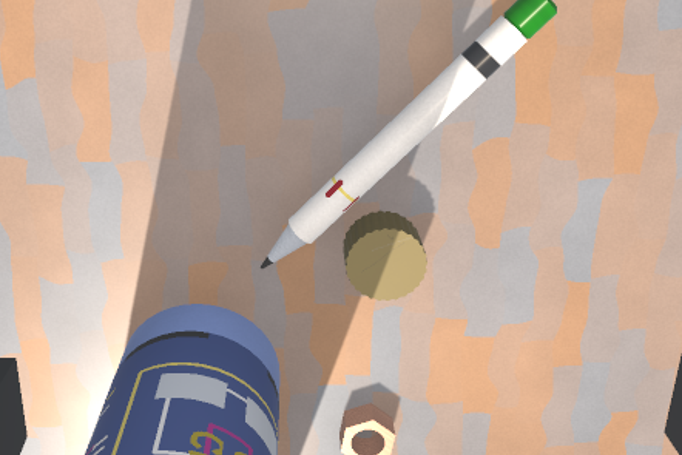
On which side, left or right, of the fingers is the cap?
right

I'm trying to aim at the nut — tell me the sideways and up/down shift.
24 mm right, 110 mm down

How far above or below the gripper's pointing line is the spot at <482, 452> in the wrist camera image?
115 mm down

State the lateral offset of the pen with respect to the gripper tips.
30 mm right

